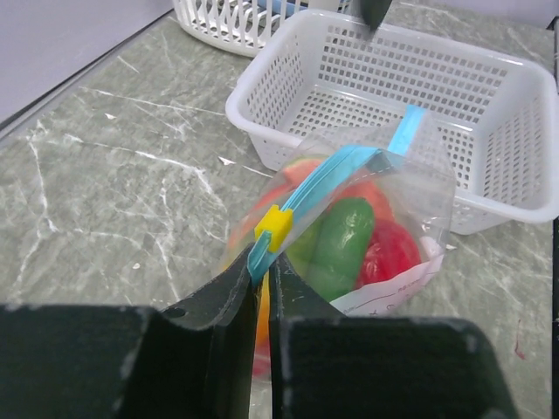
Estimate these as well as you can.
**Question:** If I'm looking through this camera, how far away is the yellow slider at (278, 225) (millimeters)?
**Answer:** Estimated at 133 mm.

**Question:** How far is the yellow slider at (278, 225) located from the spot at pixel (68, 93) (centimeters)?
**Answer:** The distance is about 54.5 cm.

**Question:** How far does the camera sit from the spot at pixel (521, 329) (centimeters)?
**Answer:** 35.2 cm.

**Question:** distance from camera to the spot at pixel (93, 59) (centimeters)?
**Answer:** Somewhere near 59.7 cm.

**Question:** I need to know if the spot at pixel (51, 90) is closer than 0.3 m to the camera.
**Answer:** no

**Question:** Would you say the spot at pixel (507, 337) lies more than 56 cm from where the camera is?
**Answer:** no

